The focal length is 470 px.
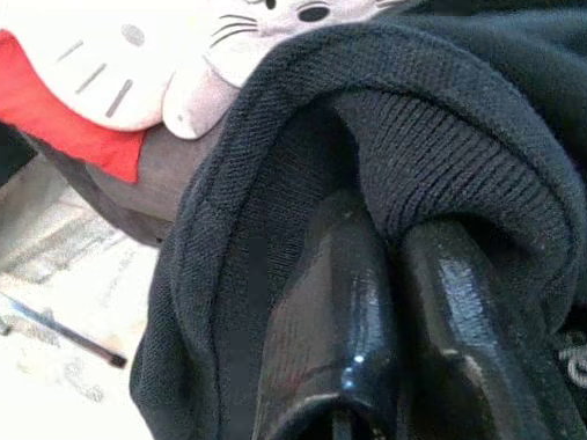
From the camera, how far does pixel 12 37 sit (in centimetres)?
75.9

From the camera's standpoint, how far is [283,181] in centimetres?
9.6

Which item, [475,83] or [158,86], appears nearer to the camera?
[475,83]

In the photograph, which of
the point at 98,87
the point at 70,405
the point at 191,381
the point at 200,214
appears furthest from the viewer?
the point at 70,405

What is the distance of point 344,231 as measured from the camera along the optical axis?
75 mm

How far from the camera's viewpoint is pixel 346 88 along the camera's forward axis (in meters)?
0.08

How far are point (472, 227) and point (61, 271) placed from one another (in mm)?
1347

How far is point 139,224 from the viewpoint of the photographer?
3.447 ft

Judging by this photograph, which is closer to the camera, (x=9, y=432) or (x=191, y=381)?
(x=191, y=381)

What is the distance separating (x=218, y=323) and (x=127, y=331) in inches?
40.37

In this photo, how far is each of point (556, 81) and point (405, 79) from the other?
3.9cm

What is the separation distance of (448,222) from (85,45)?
2.362 feet

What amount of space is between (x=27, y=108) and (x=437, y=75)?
33.12 inches

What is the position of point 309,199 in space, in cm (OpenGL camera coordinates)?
(0.3, 0.4, -9.9)

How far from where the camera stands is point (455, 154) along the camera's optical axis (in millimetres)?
71

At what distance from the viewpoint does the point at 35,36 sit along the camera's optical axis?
66.5 cm

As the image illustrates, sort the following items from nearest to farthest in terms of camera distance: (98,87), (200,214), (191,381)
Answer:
(200,214) < (191,381) < (98,87)

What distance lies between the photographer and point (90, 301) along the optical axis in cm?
114.8

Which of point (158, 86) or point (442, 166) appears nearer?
point (442, 166)

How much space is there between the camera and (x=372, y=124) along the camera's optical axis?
0.250 ft

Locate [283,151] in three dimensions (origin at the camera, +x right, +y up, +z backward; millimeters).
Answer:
(-2, 13, -91)

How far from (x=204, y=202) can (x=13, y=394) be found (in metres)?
1.18

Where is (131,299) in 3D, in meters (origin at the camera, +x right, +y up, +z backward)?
(-0.381, -0.186, -1.110)
